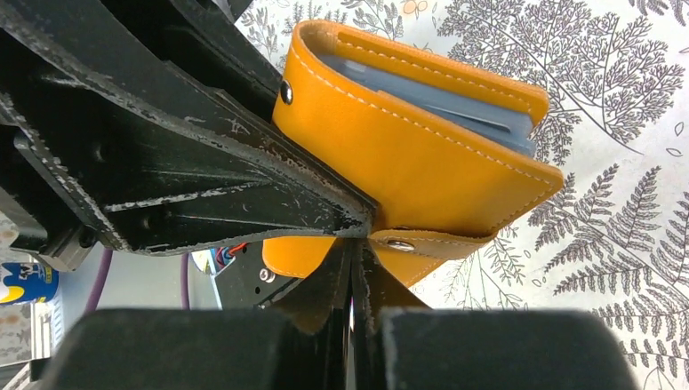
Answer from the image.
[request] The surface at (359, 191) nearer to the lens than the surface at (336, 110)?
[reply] no
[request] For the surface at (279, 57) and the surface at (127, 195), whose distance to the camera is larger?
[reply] the surface at (279, 57)
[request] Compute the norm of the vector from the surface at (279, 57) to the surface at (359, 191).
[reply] about 301 mm
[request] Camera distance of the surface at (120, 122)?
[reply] about 103 mm
